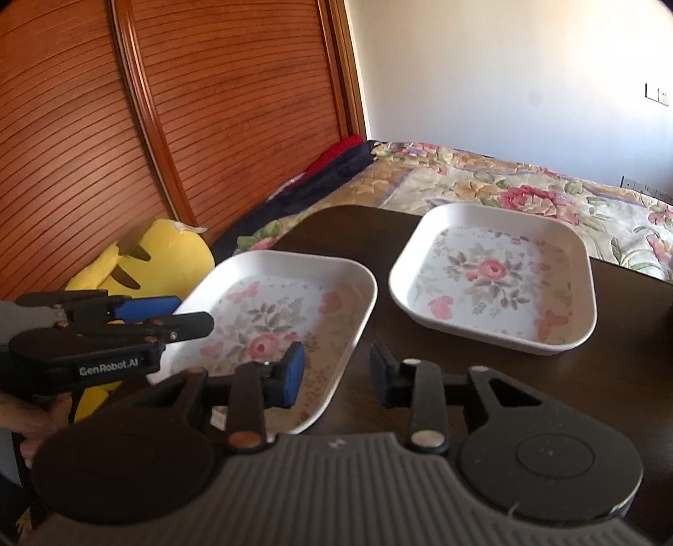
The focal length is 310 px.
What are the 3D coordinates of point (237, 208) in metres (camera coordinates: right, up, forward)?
(-0.280, 0.188, 0.816)

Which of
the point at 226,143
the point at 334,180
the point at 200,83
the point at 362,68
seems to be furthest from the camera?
the point at 362,68

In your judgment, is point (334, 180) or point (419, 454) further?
point (334, 180)

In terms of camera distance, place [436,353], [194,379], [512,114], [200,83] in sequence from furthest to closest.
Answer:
1. [512,114]
2. [200,83]
3. [436,353]
4. [194,379]

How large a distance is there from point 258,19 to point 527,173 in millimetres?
1024

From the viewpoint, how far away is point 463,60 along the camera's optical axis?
138.0 centimetres

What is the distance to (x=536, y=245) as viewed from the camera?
0.23 meters

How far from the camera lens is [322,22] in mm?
807

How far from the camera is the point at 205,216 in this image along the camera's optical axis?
0.74 meters

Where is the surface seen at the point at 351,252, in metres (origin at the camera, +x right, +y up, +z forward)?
(0.011, 0.021, 0.280)

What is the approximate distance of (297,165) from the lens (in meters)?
0.96

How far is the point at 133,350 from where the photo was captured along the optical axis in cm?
12.8

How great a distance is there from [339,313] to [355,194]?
715 millimetres

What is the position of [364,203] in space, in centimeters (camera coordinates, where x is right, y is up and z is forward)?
(7.1, 19.9, 83.8)

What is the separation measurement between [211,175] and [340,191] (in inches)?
14.54

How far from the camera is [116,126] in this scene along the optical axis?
494 millimetres

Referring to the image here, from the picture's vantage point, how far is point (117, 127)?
0.49 metres

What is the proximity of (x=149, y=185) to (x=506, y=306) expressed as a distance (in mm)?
735

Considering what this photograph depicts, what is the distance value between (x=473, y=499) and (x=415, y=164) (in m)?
1.11

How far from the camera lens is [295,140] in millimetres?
915

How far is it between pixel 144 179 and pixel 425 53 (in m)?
1.72

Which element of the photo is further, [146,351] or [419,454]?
[146,351]
